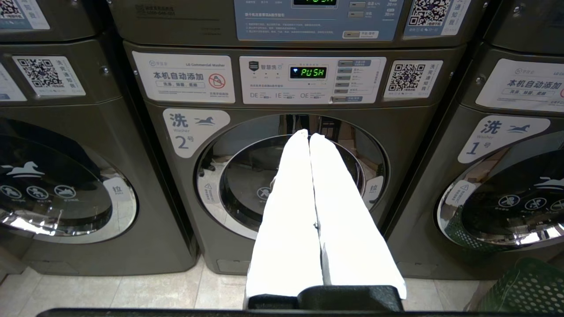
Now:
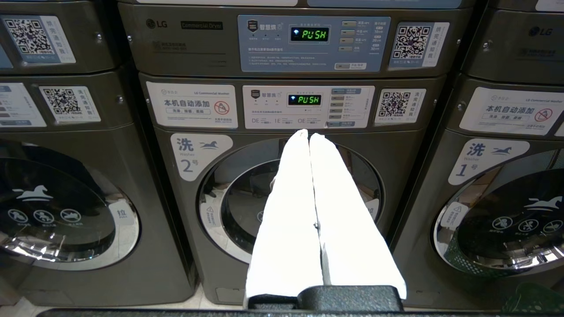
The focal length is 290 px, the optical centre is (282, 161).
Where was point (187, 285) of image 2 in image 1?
[189, 256]
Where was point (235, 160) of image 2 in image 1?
[233, 136]
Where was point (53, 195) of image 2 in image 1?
[44, 171]
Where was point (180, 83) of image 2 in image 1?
[170, 54]
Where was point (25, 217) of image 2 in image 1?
[19, 193]
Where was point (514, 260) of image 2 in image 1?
[516, 236]
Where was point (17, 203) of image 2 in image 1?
[9, 179]
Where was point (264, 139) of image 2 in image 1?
[263, 115]
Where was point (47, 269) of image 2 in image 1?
[48, 242]
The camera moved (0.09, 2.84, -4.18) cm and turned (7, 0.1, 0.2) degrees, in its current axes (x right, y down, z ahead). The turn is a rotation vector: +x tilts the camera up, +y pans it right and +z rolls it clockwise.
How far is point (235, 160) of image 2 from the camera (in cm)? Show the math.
Same point in image 1: (233, 136)
Lens distortion: small
Corrected for the turn = (233, 136) rotated by (-7, -0.1, -0.2) degrees = (233, 172)
Parallax in y = 172 - 160 = 12 px
Pixels from centre = 172 - 161 = 11 px
Depth = (focal length * move down - pixels from centre * move ahead) / parallax = (290 * 2.84 - 11 * (-4.18)) / 12 = (823.6 - (-45.98)) / 12 = 869.58 / 12 = 72.5 cm
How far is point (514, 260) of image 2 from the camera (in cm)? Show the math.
Same point in image 1: (516, 236)
Lens distortion: small
Corrected for the turn = (516, 236) rotated by (-7, -0.1, -0.2) degrees = (525, 274)
Parallax in y = 274 - 260 = 14 px
Pixels from centre = 274 - 161 = 113 px
Depth = (focal length * move down - pixels from centre * move ahead) / parallax = (290 * 2.84 - 113 * (-4.18)) / 14 = (823.6 - (-472.34)) / 14 = 1295.94 / 14 = 92.6 cm
